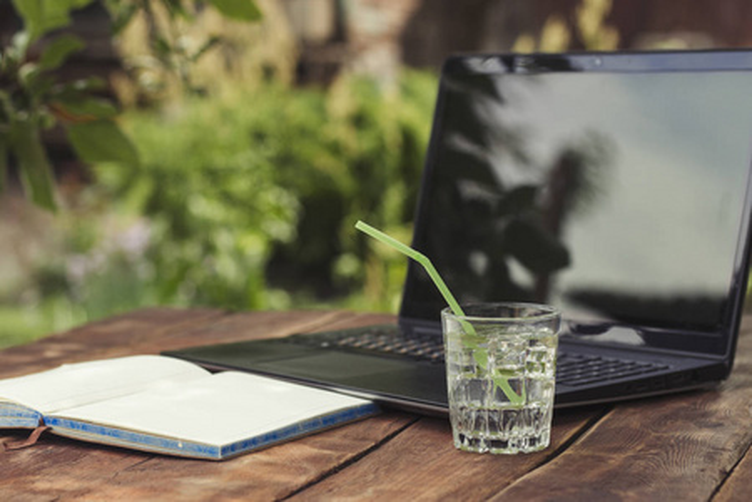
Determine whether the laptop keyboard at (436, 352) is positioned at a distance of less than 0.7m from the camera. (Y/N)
N.
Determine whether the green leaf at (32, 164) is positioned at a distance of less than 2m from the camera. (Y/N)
Y.
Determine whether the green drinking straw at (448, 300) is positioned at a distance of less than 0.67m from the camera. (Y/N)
N.
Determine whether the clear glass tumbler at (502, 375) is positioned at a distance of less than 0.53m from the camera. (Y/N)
N.
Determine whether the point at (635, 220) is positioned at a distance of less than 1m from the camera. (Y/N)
N.
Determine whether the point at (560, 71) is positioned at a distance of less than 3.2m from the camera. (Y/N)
Y.
